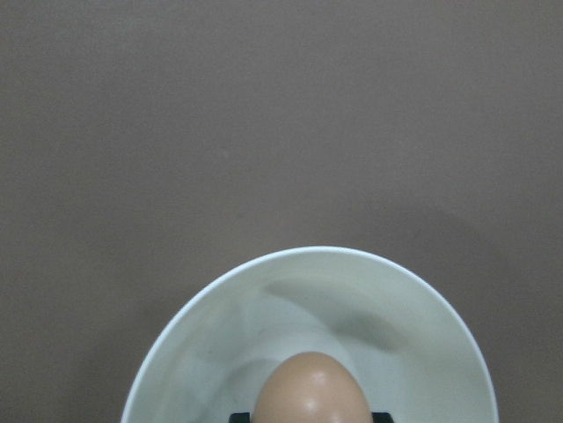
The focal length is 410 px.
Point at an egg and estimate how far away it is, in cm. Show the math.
Location: (310, 389)
Endpoints: (262, 387), (359, 387)
Size in pixels = 359 - 262 = 97 px
True size: about 3.5 cm
Distance from the camera = focal length * true size / size in pixels = 410 * 3.5 / 97 = 14.8 cm
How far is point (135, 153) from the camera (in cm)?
16.9
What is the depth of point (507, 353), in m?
0.193
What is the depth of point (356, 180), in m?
0.187
